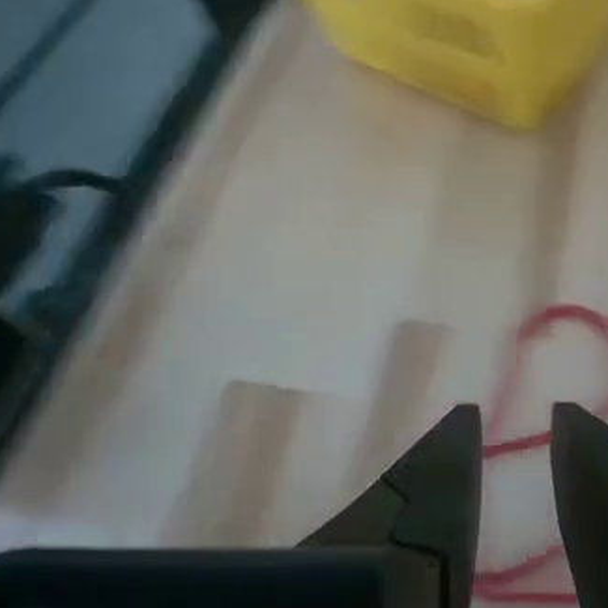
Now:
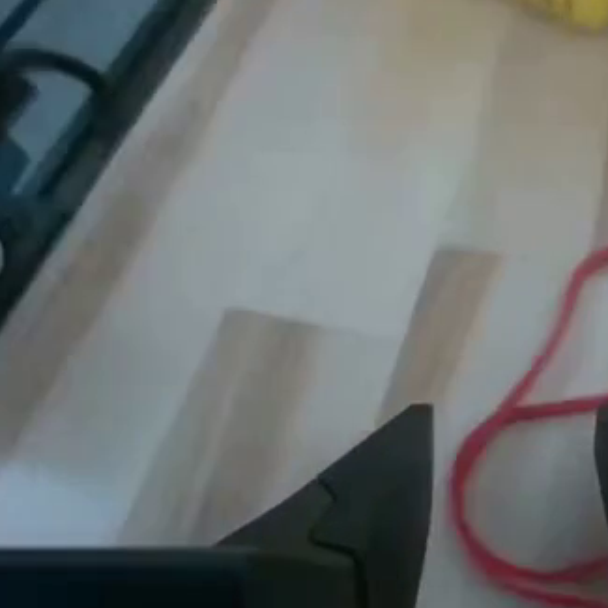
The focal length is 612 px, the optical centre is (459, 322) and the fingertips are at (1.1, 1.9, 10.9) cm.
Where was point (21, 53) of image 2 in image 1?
[50, 174]
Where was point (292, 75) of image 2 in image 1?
[278, 176]
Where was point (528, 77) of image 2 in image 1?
[469, 171]
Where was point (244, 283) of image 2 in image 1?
[241, 358]
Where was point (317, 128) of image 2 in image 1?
[298, 221]
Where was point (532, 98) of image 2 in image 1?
[473, 188]
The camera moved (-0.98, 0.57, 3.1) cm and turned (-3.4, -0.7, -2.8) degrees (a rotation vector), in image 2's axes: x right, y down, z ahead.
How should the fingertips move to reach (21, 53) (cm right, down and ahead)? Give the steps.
In image 1: (50, 174)
Lens distortion: small
With the camera's turn undone = (50, 174) rotated by (3.4, 0.7, 2.8) degrees = (62, 116)
Parallax in y = 116 − 53 = 63 px
Pixels from centre = 116 − 322 = -206 px
Depth = (focal length × move down − pixels from centre × move ahead) ÷ parallax = (612 × 0.57 − (-206) × 3.1) ÷ 63 = (348.84 − (-638.6)) ÷ 63 = 987.44 ÷ 63 = 15.7 cm
Right of the camera ≈ -11.4 cm
Down from the camera ≈ -7.0 cm
Offset = (right, down, depth) − fingertips = (-11.4, -7.0, 15.7) − (1.1, 1.9, 10.9) = (-12.5, -8.9, 4.8) cm
If I closed now, would that point be between the fingertips? no
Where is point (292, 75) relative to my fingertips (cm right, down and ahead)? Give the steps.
In image 1: (278, 176)
Lens distortion: small
With the camera's turn undone = (278, 176) rotated by (3.4, 0.7, 2.8) degrees = (292, 129)
Parallax in y = 129 − 75 = 54 px
Pixels from centre = 129 − 322 = -193 px
Depth = (focal length × move down − pixels from centre × move ahead) ÷ parallax = (612 × 0.57 − (-193) × 3.1) ÷ 54 = (348.84 − (-598.3)) ÷ 54 = 947.14 ÷ 54 = 17.5 cm
Right of the camera = (x − centre x) × depth ÷ focal length = (292 − 459) × 17.5 ÷ 612 = -4.8 cm
Down from the camera = (y − centre y) × depth ÷ focal length = (75 − 322) × 17.5 ÷ 612 = -7.1 cm
Offset = (right, down, depth) − fingertips = (-4.8, -7.1, 17.5) − (1.1, 1.9, 10.9) = (-5.9, -9.0, 6.6) cm
If I closed now, would that point be between the fingertips? no
